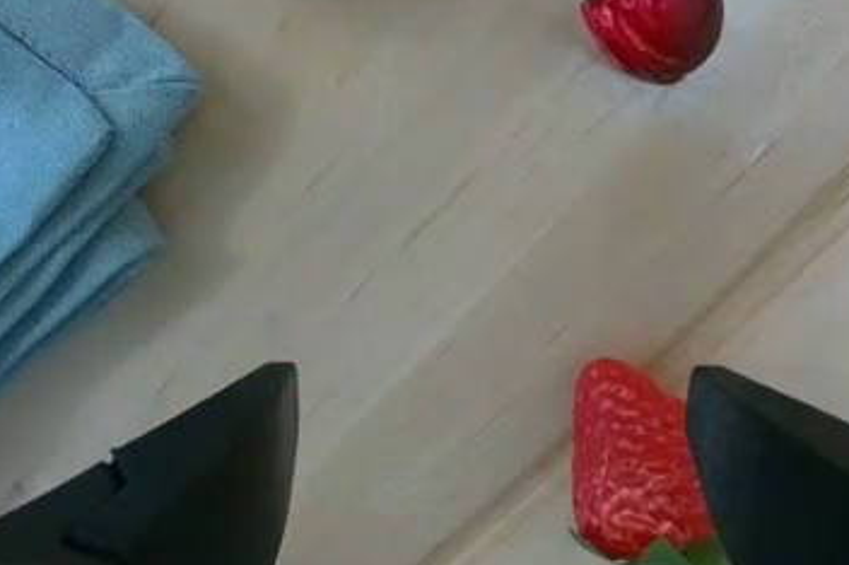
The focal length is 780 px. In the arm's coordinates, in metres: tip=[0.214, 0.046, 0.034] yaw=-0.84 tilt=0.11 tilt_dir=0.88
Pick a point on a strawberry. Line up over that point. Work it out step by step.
Strawberry: at (623, 457)
Where the gripper would land: (482, 315)
Error right in the picture ≈ 0.022 m
Error up in the picture ≈ -0.017 m
Picture right, in the arm's axes = (cos(yaw), sin(yaw)) = (cos(-0.84), sin(-0.84)) = (0.667, -0.745)
Picture up, in the arm's axes = (-sin(yaw), cos(yaw)) = (0.745, 0.667)
Move = error right × picture right + error up × picture up = 0.022 × (0.667, -0.745) + (-0.017) × (0.745, 0.667) = (0.002, -0.028) m
Target = tip + move = (0.214, 0.046) + (0.002, -0.028) = (0.216, 0.018) m
Length of the move = √(0.002² + (-0.028)²) = 0.028 m
Already lined up (within 0.02 m)? 0.028 ≥ 0.02, so no
